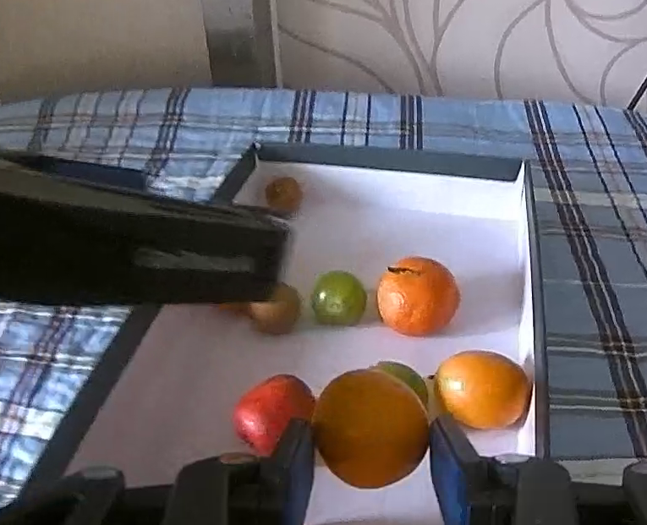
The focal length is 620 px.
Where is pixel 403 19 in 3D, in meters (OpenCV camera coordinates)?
(0.076, -0.243, 0.589)

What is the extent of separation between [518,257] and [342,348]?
0.12 metres

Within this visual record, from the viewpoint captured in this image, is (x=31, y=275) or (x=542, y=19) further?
(x=542, y=19)

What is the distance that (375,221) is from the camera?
0.37 m

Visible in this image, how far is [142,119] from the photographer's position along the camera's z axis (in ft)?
1.62

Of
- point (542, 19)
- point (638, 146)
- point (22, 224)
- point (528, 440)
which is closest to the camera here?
point (22, 224)

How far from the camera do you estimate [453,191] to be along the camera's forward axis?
0.37 m

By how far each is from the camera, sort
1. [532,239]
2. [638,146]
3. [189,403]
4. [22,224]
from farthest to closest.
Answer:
[638,146], [532,239], [189,403], [22,224]

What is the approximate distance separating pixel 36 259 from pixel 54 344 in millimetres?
228

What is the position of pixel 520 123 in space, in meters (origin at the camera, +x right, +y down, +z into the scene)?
(0.153, -0.109, 0.466)

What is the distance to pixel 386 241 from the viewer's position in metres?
0.36

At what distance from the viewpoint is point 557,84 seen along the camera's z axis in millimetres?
600

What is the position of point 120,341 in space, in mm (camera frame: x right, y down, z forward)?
(-85, 32, 253)

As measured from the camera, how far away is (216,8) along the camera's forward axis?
21.65 inches

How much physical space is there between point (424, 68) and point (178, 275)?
1.792 ft

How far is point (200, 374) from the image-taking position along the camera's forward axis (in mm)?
283

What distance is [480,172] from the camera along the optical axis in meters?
0.36

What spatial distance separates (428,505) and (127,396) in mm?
129

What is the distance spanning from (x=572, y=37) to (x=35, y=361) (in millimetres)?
553

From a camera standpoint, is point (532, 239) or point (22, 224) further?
point (532, 239)

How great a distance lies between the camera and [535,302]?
0.27 meters

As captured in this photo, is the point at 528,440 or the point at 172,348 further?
the point at 172,348

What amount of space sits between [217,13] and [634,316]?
0.45m
